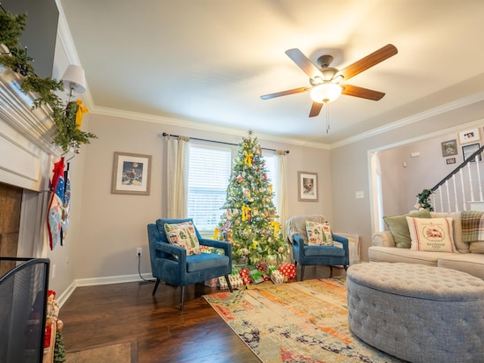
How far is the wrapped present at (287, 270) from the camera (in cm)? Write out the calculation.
Opposite edges: (277, 268), (295, 268)
Physical span ≈ 27.0 cm
Apparent span = 295 − 277 = 18 px
Focal length ≈ 240 px
Distance = focal length × physical span ÷ apparent span = 240 × 27.0 ÷ 18 = 360.0 cm
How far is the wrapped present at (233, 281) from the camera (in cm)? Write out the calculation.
Opposite edges: (217, 283), (243, 282)
Physical span ≈ 32.7 cm
Apparent span = √((243 − 217)² + (283 − 282)²) = 26 px
Distance = focal length × physical span ÷ apparent span = 240 × 32.7 ÷ 26 = 301.8 cm
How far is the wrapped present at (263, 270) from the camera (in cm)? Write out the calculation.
Opposite edges: (262, 260), (265, 280)
Physical span ≈ 30.8 cm
Apparent span = √((265 − 262)² + (280 − 260)²) = 20 px
Distance = focal length × physical span ÷ apparent span = 240 × 30.8 ÷ 20 = 369.6 cm
